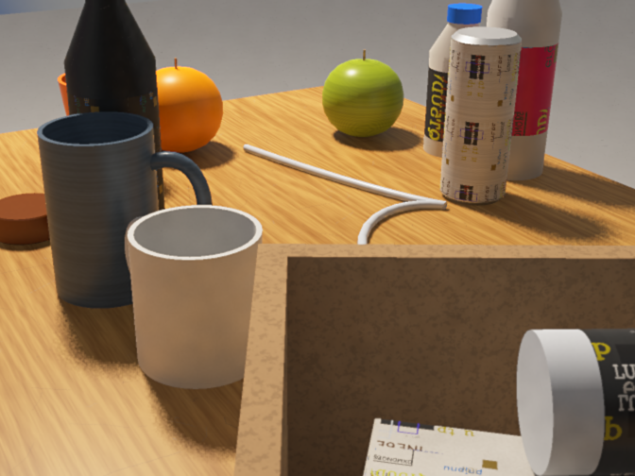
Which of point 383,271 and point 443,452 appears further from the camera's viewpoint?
point 383,271

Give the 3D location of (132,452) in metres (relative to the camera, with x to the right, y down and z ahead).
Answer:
(-0.089, 0.104, 0.424)

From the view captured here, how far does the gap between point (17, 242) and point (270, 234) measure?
185 millimetres

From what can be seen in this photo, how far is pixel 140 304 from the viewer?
468 millimetres

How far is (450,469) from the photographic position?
0.955 feet

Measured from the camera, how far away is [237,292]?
1.512 feet

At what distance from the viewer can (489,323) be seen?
0.363 m

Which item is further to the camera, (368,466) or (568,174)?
(568,174)

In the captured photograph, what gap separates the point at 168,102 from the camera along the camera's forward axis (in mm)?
782

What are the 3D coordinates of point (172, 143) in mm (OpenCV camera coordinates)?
(-132, -86, 800)

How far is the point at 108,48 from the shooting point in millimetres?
564

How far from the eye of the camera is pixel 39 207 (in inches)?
25.62

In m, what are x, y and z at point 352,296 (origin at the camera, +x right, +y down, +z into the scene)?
(0.014, 0.023, 0.357)

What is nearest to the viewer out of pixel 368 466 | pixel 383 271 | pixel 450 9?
pixel 368 466

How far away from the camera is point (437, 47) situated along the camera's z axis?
79.7 cm

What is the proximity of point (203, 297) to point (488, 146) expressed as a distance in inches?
12.75

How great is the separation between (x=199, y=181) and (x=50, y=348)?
0.134 metres

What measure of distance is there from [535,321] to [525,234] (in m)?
0.314

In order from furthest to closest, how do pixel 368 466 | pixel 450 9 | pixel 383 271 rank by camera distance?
pixel 450 9, pixel 383 271, pixel 368 466

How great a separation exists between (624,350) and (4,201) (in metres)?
0.512

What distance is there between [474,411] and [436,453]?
86 mm

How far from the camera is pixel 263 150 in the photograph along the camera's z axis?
0.818 meters
